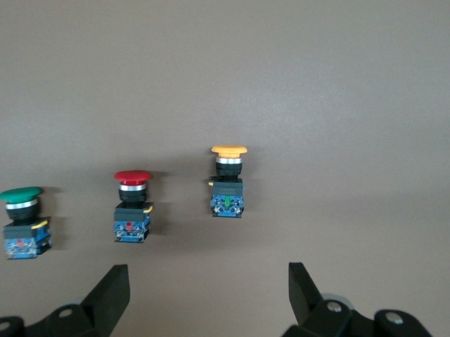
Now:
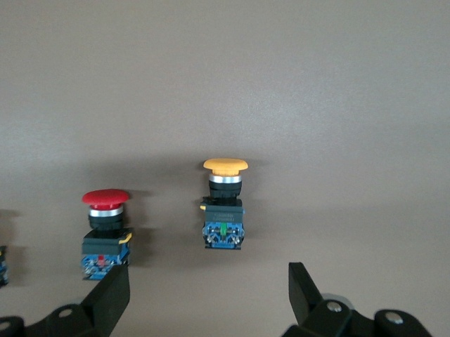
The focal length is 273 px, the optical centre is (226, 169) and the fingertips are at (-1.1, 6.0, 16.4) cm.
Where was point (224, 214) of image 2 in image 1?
[228, 189]
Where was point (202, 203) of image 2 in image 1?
[210, 180]
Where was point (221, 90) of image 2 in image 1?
[225, 89]
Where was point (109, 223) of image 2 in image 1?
[135, 196]
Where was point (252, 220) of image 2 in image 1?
[252, 195]
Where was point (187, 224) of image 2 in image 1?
[198, 198]
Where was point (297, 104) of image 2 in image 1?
[288, 100]
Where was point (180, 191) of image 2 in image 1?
[192, 172]
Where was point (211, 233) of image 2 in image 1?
[218, 204]
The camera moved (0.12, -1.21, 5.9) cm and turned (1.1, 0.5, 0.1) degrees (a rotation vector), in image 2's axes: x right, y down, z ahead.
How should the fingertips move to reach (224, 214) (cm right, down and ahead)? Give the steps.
Match in image 1: (228, 189)
Lens distortion: small
With the camera's turn undone = (228, 189) rotated by (-1.1, -0.5, -0.1) degrees = (226, 194)
Disparity in y = 194 - 214 = -20 px
Pixels from centre = 194 - 169 = 25 px
Depth = (focal length * move down - pixels from centre * move ahead) / disparity = (273 * (-1.21) - 25 * 5.9) / (-20) = (-330.33 - 147.5) / (-20) = -477.83 / (-20) = 23.9 cm
Right of the camera = (x - centre x) * depth / focal length = (224 - 226) * 23.9 / 273 = -0.2 cm
Down from the camera = (y - centre y) * depth / focal length = (214 - 169) * 23.9 / 273 = 3.9 cm
From the fingertips = (right, down, depth) - fingertips = (-0.2, 3.9, 23.9) - (-1.1, 6.0, 16.4) = (0.9, -2.1, 7.5) cm
Between the fingers? no
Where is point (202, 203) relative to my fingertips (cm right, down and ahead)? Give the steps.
Match in image 1: (210, 180)
Lens distortion: small
With the camera's turn undone = (210, 180) rotated by (-1.1, -0.5, -0.1) degrees = (208, 185)
Disparity in y = 185 - 203 = -18 px
Pixels from centre = 185 - 169 = 16 px
Depth = (focal length * move down - pixels from centre * move ahead) / disparity = (273 * (-1.21) - 16 * 5.9) / (-18) = (-330.33 - 94.4) / (-18) = -424.73 / (-18) = 23.6 cm
Right of the camera = (x - centre x) * depth / focal length = (202 - 226) * 23.6 / 273 = -2.1 cm
Down from the camera = (y - centre y) * depth / focal length = (203 - 169) * 23.6 / 273 = 2.9 cm
From the fingertips = (right, down, depth) - fingertips = (-2.1, 2.9, 23.6) - (-1.1, 6.0, 16.4) = (-1.0, -3.1, 7.2) cm
Between the fingers? no
